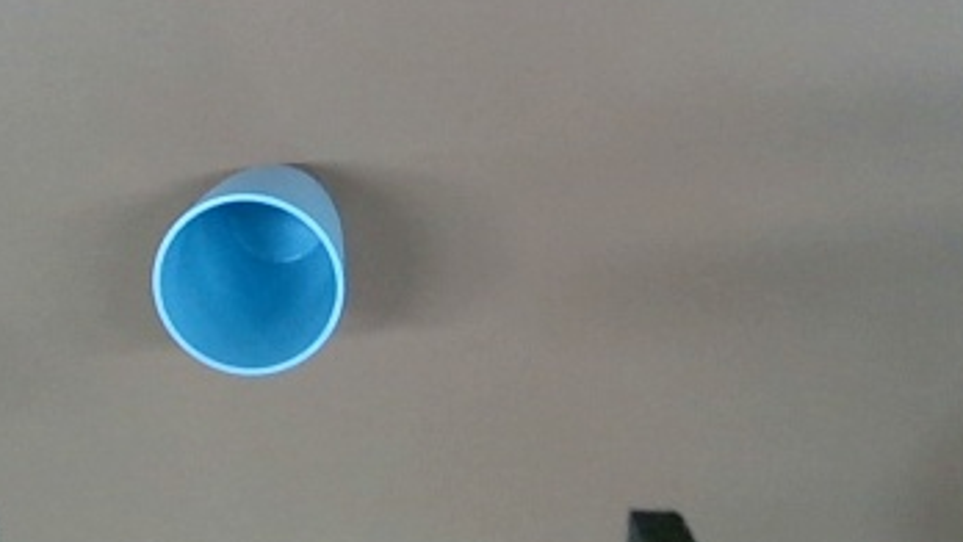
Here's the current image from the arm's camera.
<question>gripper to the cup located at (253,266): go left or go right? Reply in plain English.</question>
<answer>Relative to the end effector, the cup located at (253,266) falls on the left.</answer>
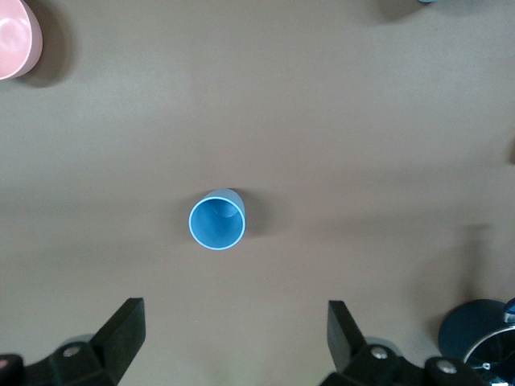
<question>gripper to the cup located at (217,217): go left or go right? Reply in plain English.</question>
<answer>Relative to the end effector, the cup located at (217,217) falls on the left.</answer>
